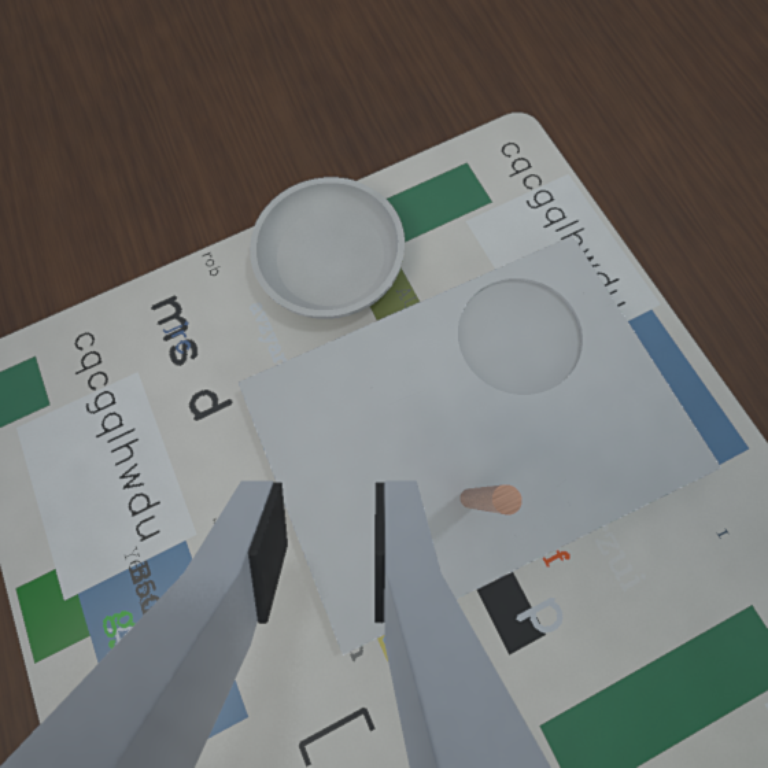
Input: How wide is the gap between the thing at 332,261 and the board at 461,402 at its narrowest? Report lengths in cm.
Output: 0.8
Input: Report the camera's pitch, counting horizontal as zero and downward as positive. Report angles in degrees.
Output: 76
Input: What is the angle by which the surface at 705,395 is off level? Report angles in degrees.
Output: 0
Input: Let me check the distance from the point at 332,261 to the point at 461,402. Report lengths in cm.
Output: 9.0
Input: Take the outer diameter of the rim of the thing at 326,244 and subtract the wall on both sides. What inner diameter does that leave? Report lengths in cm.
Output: 6.4
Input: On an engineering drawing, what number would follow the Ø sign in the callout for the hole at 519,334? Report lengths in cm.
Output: 5.2
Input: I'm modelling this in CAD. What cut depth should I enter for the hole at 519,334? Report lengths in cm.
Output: 0.3
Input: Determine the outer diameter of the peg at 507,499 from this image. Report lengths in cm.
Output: 0.7
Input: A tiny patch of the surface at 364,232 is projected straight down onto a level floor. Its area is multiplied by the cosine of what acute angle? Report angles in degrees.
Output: 0
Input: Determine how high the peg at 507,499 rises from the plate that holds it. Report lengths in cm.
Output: 6.2
